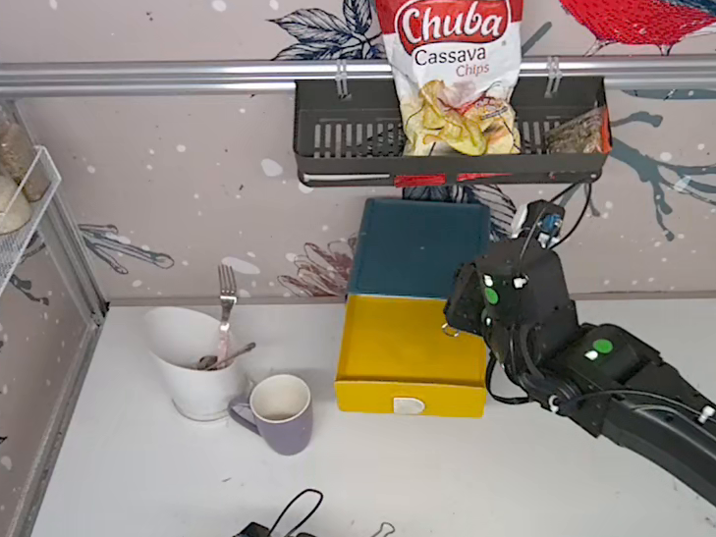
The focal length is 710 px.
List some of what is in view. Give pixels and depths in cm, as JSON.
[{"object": "small clear spice jar", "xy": [17, 158], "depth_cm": 86.9}, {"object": "purple mug", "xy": [280, 405], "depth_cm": 101.5}, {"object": "white utensil cup", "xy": [185, 344], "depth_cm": 105.3}, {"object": "metal fork", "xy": [227, 279], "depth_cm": 104.0}]
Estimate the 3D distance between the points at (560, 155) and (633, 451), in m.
0.477
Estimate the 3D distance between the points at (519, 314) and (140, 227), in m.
0.802
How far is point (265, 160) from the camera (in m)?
1.091
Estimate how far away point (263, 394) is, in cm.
98.7
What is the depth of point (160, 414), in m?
1.076
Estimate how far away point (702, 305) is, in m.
1.238
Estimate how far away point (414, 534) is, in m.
0.951
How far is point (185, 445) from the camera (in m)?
1.049
